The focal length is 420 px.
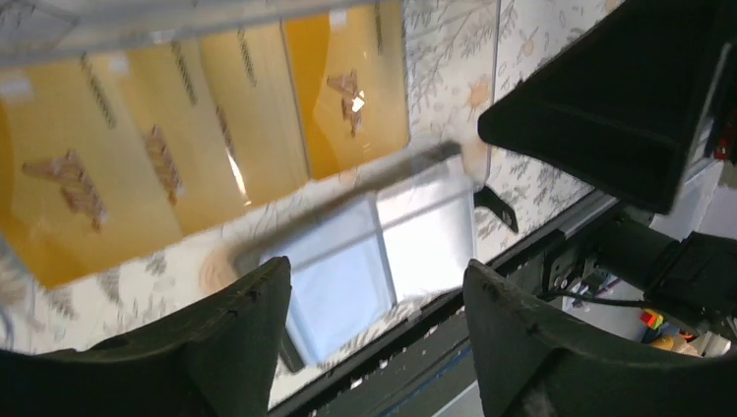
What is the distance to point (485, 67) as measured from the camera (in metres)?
0.264

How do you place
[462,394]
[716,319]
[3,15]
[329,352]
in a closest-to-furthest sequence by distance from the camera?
1. [3,15]
2. [329,352]
3. [716,319]
4. [462,394]

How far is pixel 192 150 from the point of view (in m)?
0.173

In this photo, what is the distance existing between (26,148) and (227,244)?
9.3cm

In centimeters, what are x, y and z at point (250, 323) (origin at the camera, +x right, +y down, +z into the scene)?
(-2.9, 2.9, 10.5)

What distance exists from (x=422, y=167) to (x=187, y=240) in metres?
0.144

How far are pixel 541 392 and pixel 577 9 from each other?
0.967 ft

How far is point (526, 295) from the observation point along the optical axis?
10.6 centimetres

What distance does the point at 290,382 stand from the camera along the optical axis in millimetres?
285

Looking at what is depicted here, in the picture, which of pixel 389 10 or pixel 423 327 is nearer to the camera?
pixel 389 10

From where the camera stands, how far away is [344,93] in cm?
20.6

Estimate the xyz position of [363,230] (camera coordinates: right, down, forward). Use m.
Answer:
(-0.003, 0.013, 0.253)

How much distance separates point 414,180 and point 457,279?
0.278 feet

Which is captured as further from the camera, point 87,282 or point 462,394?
point 462,394

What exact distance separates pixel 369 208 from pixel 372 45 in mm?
92

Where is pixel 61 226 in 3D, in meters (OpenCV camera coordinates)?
(-0.115, 0.007, 0.160)

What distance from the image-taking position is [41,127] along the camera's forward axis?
0.473ft

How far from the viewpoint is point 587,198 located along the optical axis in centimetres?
41.6

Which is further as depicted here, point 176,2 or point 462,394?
point 462,394

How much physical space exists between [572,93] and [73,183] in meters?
0.181

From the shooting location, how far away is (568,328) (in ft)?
0.272

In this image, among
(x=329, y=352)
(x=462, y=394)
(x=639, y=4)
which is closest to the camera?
(x=639, y=4)

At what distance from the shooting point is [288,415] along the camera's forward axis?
0.999ft
